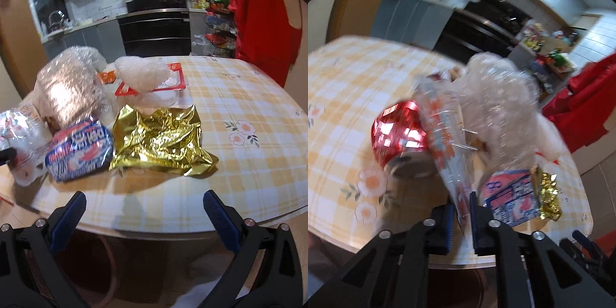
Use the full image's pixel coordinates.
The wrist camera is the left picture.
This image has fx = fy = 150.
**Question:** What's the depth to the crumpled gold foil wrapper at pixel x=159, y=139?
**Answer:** 7.9 inches

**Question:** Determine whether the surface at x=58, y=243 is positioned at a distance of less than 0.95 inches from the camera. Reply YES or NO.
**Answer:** NO

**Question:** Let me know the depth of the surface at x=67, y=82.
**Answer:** 7.6 inches

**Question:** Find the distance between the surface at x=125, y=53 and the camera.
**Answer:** 65.6 inches

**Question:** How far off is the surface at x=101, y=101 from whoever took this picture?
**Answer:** 8.4 inches

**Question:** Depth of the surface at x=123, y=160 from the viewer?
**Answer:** 7.0 inches

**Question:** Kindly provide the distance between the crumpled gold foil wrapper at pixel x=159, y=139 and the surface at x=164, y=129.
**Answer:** 0.9 inches

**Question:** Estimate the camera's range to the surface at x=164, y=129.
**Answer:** 8.4 inches

